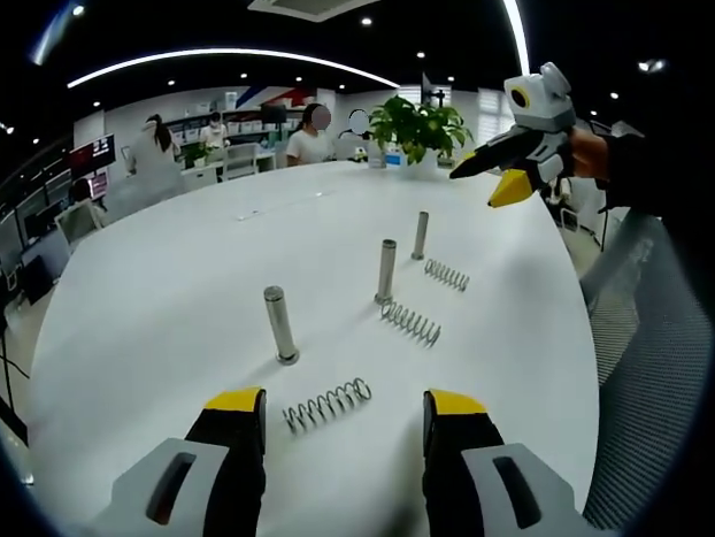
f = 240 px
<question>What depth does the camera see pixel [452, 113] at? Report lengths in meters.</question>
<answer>0.692 meters</answer>
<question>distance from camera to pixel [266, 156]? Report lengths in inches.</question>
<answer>107.8 inches</answer>
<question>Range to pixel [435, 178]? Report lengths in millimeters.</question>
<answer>930 millimeters</answer>
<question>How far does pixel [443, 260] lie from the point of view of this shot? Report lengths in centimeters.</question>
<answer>29.8 centimeters</answer>
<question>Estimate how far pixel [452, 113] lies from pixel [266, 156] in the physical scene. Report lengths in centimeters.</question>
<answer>268.7 centimeters</answer>
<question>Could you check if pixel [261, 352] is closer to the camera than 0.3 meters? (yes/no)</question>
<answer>yes</answer>
